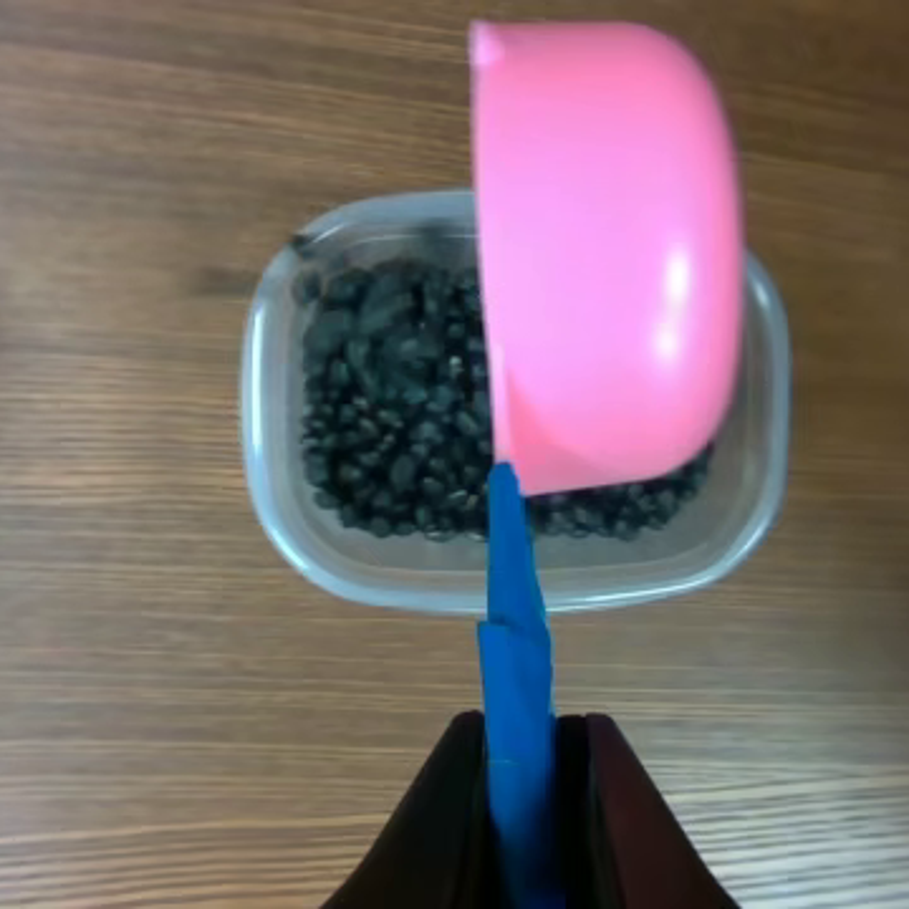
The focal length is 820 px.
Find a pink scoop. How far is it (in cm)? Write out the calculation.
Position in the image: (604, 162)
Endpoints: (481, 259), (741, 248)
Size in pixels = √((741 - 481)² + (259 - 248)²) = 260 px
Actual size ≈ 4.2 cm
Distance from the camera = focal length × actual size / size in pixels = 820 × 4.2 / 260 = 13.2 cm
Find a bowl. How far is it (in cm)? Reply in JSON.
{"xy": [407, 571], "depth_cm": 24.2}
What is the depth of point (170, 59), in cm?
27.7
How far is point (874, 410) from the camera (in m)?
0.343
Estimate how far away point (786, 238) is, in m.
0.329
